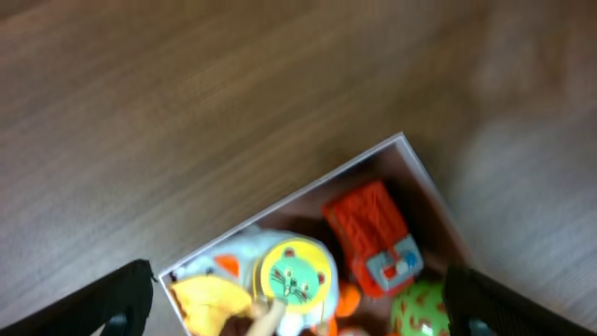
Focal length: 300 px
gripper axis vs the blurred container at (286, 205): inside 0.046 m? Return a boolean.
false

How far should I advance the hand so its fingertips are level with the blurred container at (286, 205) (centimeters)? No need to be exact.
17

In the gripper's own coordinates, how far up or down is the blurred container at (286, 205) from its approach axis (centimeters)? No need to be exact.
down 9

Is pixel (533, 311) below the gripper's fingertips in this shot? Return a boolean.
true

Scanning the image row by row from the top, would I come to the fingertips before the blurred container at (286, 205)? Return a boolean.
false

